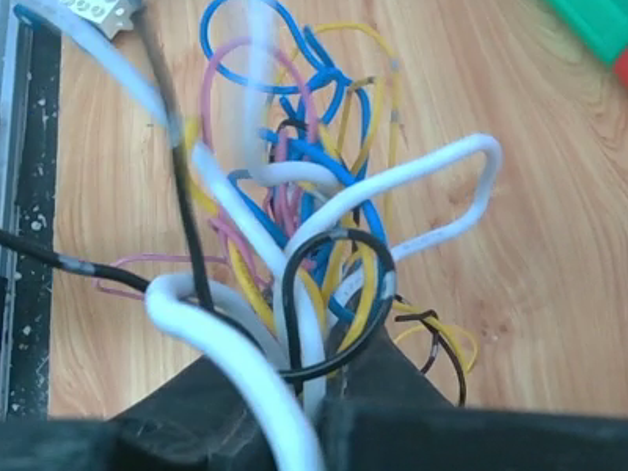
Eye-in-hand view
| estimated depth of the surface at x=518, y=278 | 39.9 cm |
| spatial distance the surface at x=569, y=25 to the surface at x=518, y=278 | 19.6 cm |
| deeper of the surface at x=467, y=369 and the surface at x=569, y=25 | the surface at x=569, y=25 |
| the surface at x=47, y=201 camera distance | 49.0 cm |
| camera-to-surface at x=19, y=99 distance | 53.2 cm |
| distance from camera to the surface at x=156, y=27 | 53.7 cm |
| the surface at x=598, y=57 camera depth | 42.4 cm |
